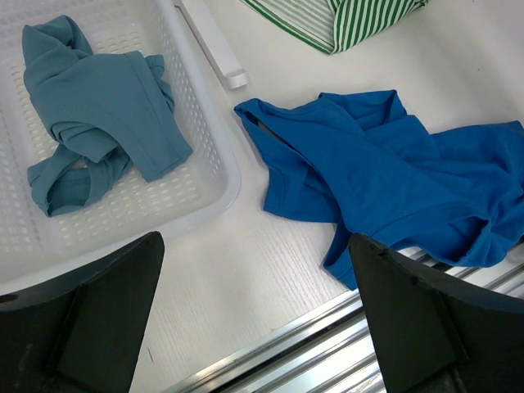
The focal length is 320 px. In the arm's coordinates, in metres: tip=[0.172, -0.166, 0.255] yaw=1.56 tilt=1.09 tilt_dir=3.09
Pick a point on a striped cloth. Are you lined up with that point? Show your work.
Striped cloth: at (332, 24)
Spot straight below the gripper: (244, 260)
Error right in the picture ≈ 0.121 m
Error up in the picture ≈ 0.340 m
Picture right, in the arm's axes = (cos(yaw), sin(yaw)) = (cos(1.56), sin(1.56)) = (0.011, 1.000)
Picture up, in the arm's axes = (-sin(yaw), cos(yaw)) = (-1.000, 0.011)
Move = error right × picture right + error up × picture up = 0.121 × (0.011, 1.000) + 0.340 × (-1.000, 0.011) = (-0.339, 0.125) m
New position = tip + move = (0.172, -0.166) + (-0.339, 0.125) = (-0.167, -0.041) m
Distance to move = √((-0.339)² + 0.125²) = 0.361 m
Lined up (within 0.02 m)? 0.361 ≥ 0.02, so no
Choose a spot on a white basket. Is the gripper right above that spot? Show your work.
White basket: at (41, 247)
Spot straight below the gripper: (244, 260)
Error right in the picture ≈ -0.232 m
Error up in the picture ≈ 0.009 m
Picture right, in the arm's axes = (cos(yaw), sin(yaw)) = (cos(1.56), sin(1.56)) = (0.011, 1.000)
Picture up, in the arm's axes = (-sin(yaw), cos(yaw)) = (-1.000, 0.011)
Move = error right × picture right + error up × picture up = -0.232 × (0.011, 1.000) + 0.009 × (-1.000, 0.011) = (-0.012, -0.232) m
New position = tip + move = (0.172, -0.166) + (-0.012, -0.232) = (0.160, -0.398) m
Distance to move = √((-0.012)² + (-0.232)²) = 0.232 m
Lined up (within 0.02 m)? 0.232 ≥ 0.02, so no
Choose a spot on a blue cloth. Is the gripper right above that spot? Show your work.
Blue cloth: at (355, 163)
Spot straight below the gripper: (244, 260)
Error right in the picture ≈ 0.129 m
Error up in the picture ≈ 0.112 m
Picture right, in the arm's axes = (cos(yaw), sin(yaw)) = (cos(1.56), sin(1.56)) = (0.011, 1.000)
Picture up, in the arm's axes = (-sin(yaw), cos(yaw)) = (-1.000, 0.011)
Move = error right × picture right + error up × picture up = 0.129 × (0.011, 1.000) + 0.112 × (-1.000, 0.011) = (-0.111, 0.130) m
New position = tip + move = (0.172, -0.166) + (-0.111, 0.130) = (0.061, -0.036) m
Distance to move = √((-0.111)² + 0.130²) = 0.171 m
Lined up (within 0.02 m)? 0.171 ≥ 0.02, so no
